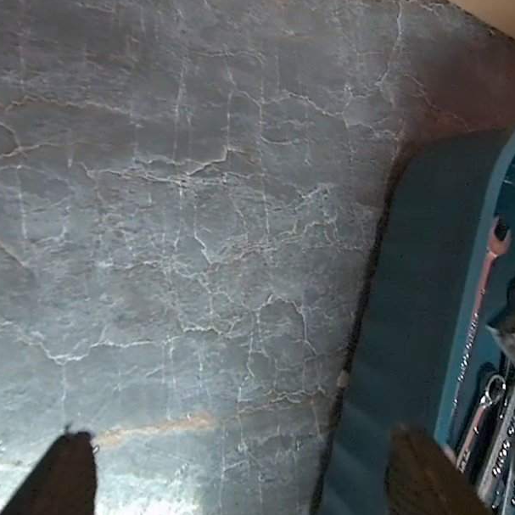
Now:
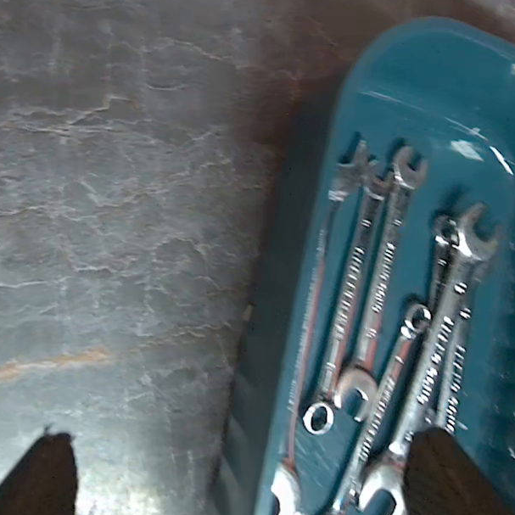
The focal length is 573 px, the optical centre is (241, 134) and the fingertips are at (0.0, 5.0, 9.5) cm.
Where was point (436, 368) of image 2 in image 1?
[510, 441]
